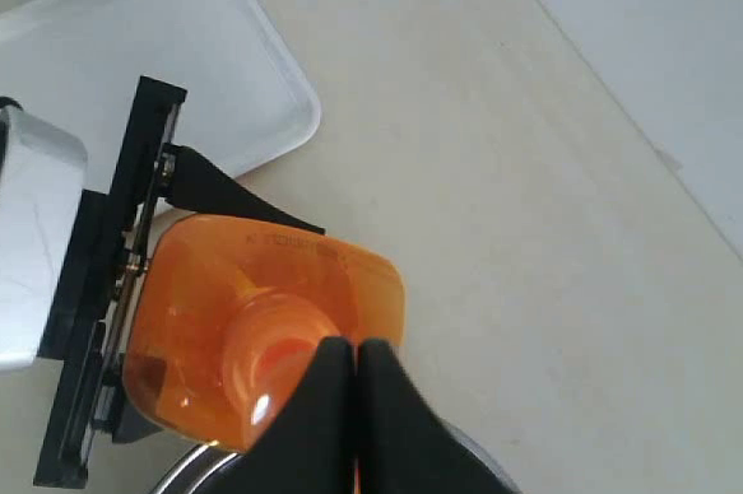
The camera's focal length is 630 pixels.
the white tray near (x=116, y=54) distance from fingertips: 0.393 m
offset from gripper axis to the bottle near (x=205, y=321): left by 0.049 m, then down by 0.032 m
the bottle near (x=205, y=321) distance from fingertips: 0.100 m
